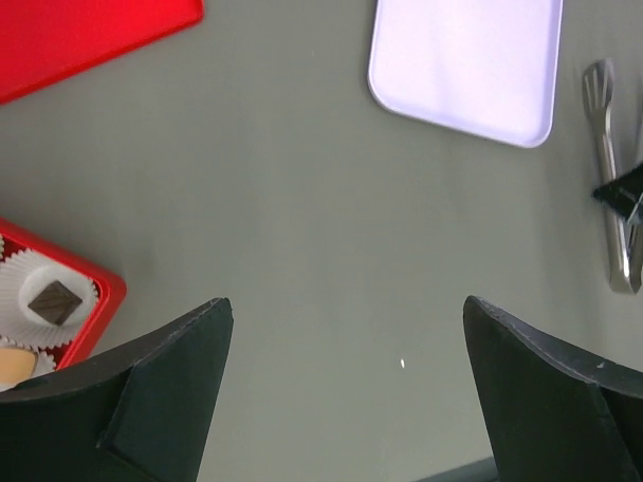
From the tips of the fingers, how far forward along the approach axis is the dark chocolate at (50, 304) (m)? 0.09 meters
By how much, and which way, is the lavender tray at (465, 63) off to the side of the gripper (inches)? 5 inches to the right
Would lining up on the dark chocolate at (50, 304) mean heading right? No
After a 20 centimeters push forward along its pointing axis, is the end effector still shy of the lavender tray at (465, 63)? Yes
